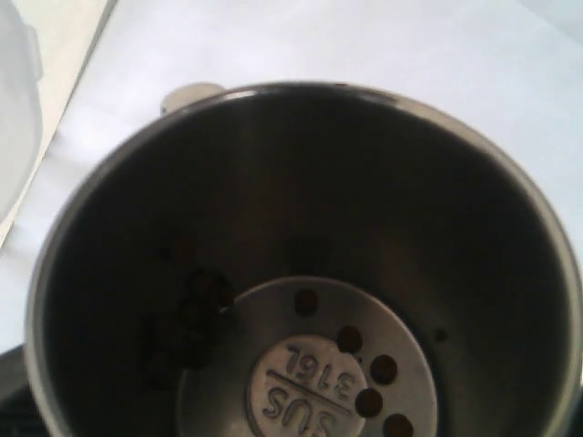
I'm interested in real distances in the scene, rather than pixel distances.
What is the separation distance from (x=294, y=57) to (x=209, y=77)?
8.6cm

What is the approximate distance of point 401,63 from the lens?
0.426 metres

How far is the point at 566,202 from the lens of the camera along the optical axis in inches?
16.60

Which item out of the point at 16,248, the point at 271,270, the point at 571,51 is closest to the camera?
the point at 271,270

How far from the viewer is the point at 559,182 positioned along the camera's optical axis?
1.381ft

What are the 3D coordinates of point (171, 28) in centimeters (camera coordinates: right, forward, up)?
(-11.6, 44.2, 16.8)

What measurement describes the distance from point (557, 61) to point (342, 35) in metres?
0.197

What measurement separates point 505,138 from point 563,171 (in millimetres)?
61

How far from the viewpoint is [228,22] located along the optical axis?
0.435 meters

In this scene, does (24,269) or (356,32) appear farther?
(24,269)

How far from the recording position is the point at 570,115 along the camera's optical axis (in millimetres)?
416

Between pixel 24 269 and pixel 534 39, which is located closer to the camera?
pixel 534 39

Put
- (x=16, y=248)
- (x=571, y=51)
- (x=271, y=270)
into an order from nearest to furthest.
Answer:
1. (x=271, y=270)
2. (x=571, y=51)
3. (x=16, y=248)

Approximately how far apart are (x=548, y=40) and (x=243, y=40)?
11.10 inches

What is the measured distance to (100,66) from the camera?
0.454m

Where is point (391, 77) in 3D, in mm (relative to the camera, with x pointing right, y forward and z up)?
(96, 428, 117)

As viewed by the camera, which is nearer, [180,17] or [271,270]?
[271,270]

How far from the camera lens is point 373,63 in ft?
1.404

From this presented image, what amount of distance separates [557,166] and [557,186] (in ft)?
0.061

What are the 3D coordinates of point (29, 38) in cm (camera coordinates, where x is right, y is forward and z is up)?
(-20.9, 36.4, 13.0)

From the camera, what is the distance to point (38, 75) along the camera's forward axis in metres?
0.396

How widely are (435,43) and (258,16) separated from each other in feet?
0.555

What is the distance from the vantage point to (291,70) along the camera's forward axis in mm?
434
